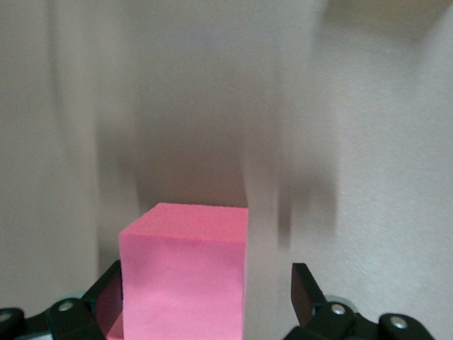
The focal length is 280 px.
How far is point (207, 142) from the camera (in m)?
0.179
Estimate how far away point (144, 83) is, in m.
0.185
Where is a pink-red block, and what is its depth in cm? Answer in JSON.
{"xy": [182, 251], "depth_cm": 12.8}
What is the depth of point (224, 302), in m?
0.130
